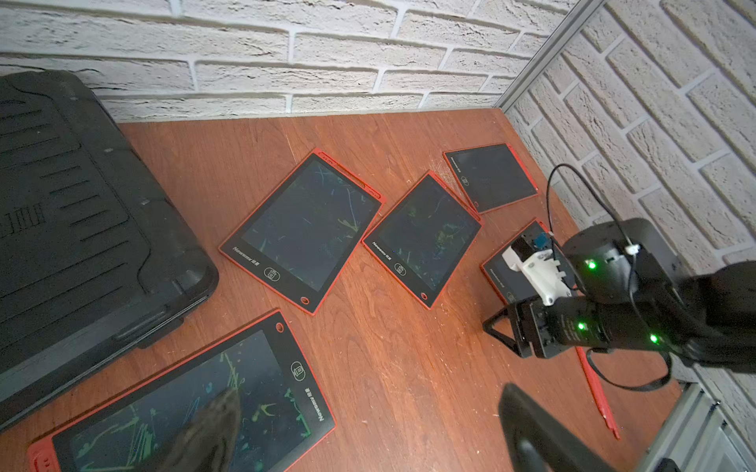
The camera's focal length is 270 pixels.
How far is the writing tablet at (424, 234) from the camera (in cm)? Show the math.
True size: about 14.2 cm
Opposite edges: (394, 206), (457, 265)
Size in pixels = sqrt((457 - 394)^2 + (265 - 206)^2) = 86 px
Distance = focal length * true size / size in pixels = 270 * 14.2 / 86 = 44.6 cm
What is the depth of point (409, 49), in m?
0.472
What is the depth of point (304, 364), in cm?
31.3
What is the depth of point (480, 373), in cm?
38.6
